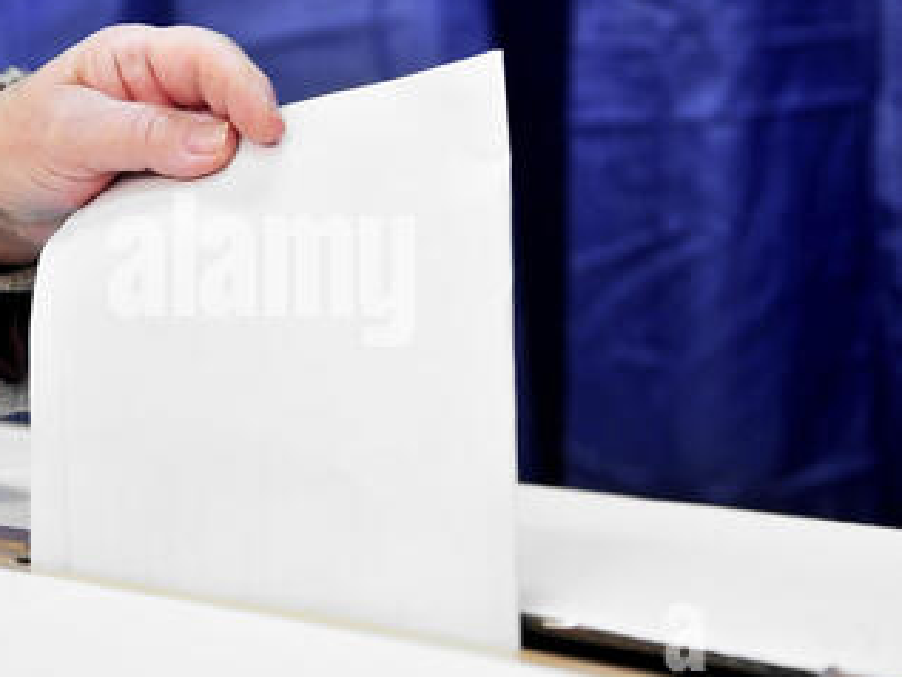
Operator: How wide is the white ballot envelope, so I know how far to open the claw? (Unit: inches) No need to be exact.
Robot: 7 inches
